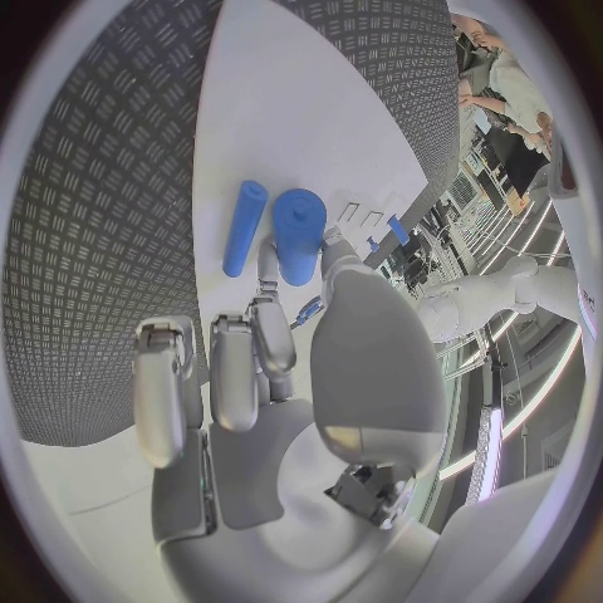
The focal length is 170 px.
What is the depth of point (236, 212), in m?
0.077
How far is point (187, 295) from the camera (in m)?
0.116
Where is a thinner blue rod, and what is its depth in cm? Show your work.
Location: (244, 226)
Edges: (232, 277), (256, 182)
Size in pixels = sqrt((256 - 232)**2 + (277 - 182)**2) = 98 px
Real size ~ 4.9 cm
Distance = focal length * real size / size in pixels = 170 * 4.9 / 98 = 8.5 cm
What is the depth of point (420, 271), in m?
1.557
